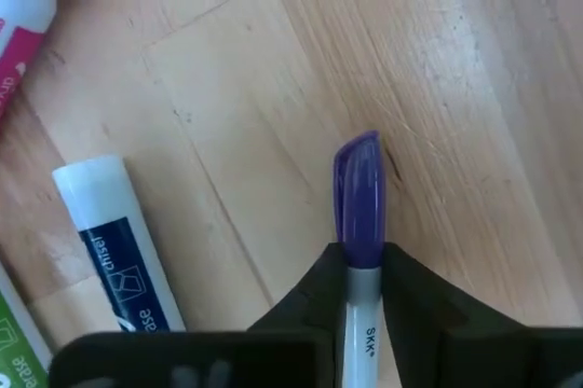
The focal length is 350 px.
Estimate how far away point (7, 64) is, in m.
0.099
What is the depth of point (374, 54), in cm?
9.5
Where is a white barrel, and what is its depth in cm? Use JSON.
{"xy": [94, 183], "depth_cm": 9.4}
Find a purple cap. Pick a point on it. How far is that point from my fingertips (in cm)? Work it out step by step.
Where the fingertips would meet: pixel (363, 255), depth: about 10.9 cm
Purple cap: pixel (357, 166), depth: about 9.7 cm
Forward = object depth - fingertip depth = 9.7 - 10.9 = -1.2 cm
Right of the fingertips: about -0.3 cm
Down from the fingertips: about -2.7 cm
Distance = sqrt(forward^2 + right^2 + down^2) = sqrt((-1.2)^2 + (-0.3)^2 + (-2.7)^2) = 3.0 cm
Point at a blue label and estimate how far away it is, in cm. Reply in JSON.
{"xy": [108, 238], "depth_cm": 9.7}
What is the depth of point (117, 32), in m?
0.099
